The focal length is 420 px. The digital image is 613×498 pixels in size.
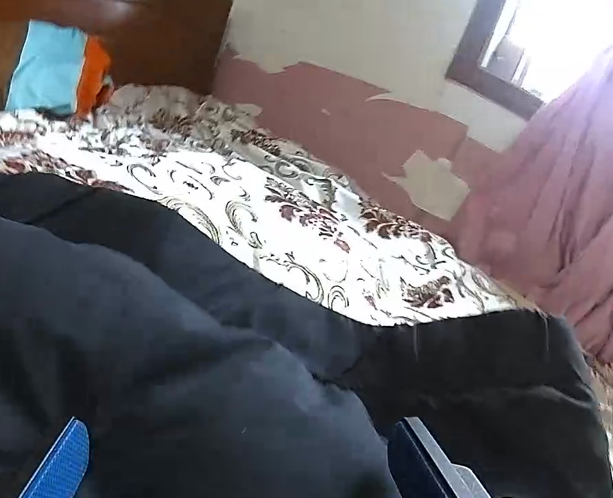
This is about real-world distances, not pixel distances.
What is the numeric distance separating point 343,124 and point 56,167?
109.8 cm

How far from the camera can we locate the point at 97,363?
0.380 ft

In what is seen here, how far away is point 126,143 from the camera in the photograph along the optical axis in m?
0.831

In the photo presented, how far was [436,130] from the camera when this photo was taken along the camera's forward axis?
120.5 centimetres

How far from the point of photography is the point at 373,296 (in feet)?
2.008

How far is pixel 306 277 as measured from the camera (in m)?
0.524

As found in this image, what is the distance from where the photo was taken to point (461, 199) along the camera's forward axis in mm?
1179

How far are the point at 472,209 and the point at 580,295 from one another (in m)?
0.383

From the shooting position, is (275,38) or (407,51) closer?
(407,51)

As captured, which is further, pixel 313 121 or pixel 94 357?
pixel 313 121

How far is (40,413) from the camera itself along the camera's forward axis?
102 millimetres

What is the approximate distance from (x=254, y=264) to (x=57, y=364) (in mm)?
373

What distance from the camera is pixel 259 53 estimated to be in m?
1.498

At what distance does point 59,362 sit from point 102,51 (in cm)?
119.3

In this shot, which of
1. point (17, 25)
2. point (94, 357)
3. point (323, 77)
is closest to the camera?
point (94, 357)

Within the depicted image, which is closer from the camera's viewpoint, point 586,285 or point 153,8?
point 586,285

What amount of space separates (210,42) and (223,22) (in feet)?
0.346

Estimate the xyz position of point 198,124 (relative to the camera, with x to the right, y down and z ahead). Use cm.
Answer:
(-31.2, -38.3, 122.4)

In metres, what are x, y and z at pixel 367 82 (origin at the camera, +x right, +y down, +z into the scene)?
(0.212, -0.540, 1.305)

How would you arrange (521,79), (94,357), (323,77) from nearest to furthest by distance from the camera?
(94,357), (521,79), (323,77)

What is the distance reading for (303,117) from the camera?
1433 millimetres

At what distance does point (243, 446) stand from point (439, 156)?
122.1 cm

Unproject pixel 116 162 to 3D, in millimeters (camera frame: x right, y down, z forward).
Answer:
(-220, -108, 465)
